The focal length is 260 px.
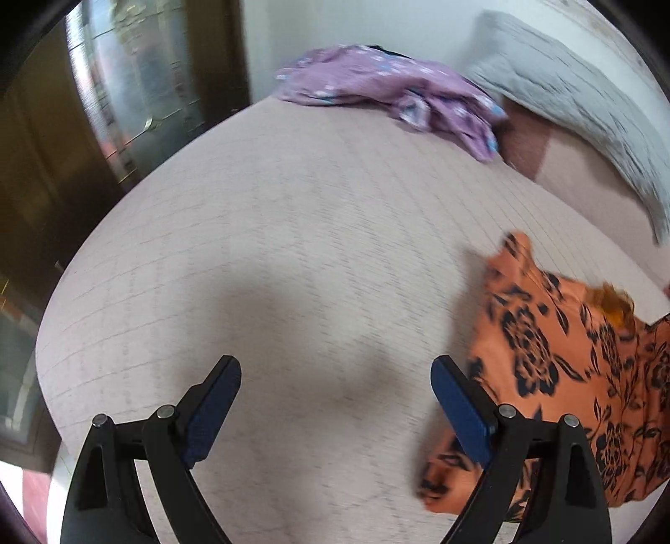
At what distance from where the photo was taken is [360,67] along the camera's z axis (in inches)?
15.26

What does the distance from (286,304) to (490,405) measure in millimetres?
160

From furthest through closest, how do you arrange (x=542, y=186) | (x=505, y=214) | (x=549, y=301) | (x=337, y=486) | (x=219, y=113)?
(x=219, y=113) → (x=542, y=186) → (x=505, y=214) → (x=549, y=301) → (x=337, y=486)

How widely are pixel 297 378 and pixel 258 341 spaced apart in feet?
0.132

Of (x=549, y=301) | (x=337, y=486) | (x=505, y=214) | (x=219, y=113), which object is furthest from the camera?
(x=219, y=113)

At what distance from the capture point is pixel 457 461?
108 mm

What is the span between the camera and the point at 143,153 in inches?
19.44

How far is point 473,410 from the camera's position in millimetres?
68

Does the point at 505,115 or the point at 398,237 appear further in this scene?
the point at 505,115

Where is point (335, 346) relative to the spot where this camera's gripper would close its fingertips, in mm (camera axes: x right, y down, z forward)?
(1, 9, 50)

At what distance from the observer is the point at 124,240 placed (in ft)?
0.762

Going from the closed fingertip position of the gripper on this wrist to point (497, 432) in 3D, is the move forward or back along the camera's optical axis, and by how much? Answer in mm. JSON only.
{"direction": "back", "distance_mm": 73}

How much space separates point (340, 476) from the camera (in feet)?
0.429

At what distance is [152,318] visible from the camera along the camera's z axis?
182 mm

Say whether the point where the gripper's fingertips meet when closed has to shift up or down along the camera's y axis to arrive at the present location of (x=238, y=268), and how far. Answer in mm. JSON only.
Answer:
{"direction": "up", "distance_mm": 50}

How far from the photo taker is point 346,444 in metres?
0.143

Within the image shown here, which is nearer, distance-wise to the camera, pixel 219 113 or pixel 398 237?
pixel 398 237

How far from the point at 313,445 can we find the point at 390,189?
0.877ft

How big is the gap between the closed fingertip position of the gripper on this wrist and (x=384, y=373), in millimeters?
60

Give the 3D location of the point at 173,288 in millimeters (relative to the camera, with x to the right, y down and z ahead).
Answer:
(-146, 2, 201)

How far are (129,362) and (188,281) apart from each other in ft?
0.303

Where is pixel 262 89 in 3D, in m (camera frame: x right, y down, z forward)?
(-0.263, -0.720, 0.713)

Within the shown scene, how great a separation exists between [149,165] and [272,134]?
0.479 metres

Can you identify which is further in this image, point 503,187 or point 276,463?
point 503,187

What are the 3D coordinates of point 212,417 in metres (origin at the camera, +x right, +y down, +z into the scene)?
(-0.044, 0.047, 0.076)

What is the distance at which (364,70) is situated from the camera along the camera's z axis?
0.367 metres
